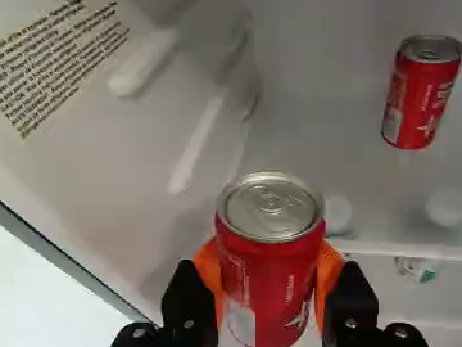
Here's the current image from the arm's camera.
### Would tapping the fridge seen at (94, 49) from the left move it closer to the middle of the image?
Yes.

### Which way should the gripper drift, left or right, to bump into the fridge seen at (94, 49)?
Left.

